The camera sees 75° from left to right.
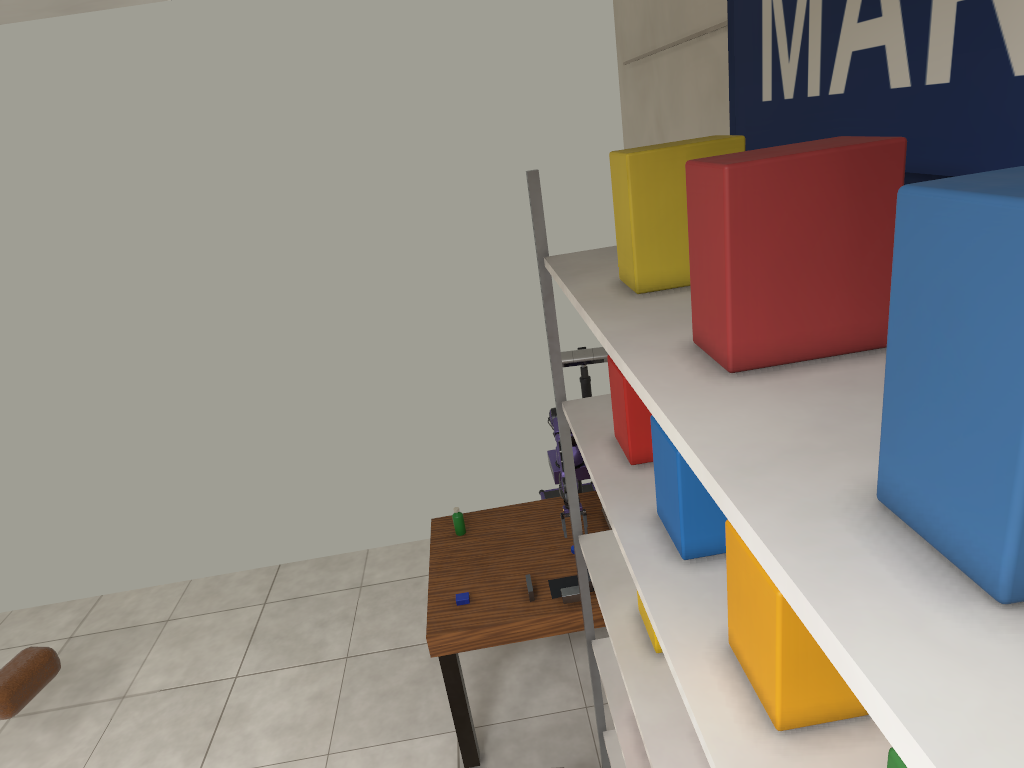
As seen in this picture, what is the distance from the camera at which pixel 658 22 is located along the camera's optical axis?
2.336 meters

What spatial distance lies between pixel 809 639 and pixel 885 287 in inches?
17.37

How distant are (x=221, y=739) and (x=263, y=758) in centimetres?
28.8

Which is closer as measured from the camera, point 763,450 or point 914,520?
point 914,520

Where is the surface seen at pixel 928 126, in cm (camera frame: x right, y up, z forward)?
(61.5, 38.0, 97.7)

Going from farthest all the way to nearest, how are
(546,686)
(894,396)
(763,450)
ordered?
(546,686) → (763,450) → (894,396)

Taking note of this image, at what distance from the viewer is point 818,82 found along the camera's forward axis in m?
1.242

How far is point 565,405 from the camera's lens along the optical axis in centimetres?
187.5

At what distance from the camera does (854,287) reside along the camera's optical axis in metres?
0.824

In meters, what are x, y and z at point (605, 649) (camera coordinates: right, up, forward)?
(0.308, -0.874, 2.177)

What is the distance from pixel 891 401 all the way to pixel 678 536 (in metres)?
0.707

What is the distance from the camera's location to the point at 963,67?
0.893 metres

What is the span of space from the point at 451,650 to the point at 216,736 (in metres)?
1.501

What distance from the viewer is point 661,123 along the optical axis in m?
2.485

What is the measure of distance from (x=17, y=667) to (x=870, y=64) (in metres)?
4.154

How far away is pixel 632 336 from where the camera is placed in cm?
104.9

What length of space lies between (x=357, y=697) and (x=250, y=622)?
1042 mm

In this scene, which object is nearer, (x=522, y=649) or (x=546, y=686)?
(x=546, y=686)

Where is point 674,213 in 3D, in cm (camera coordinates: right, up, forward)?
(30.0, 31.5, 122.2)

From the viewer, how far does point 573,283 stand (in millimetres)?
1432

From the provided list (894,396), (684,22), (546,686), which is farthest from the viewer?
(546,686)

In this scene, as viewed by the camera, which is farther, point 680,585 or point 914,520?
point 680,585

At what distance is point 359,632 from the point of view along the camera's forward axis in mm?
3751
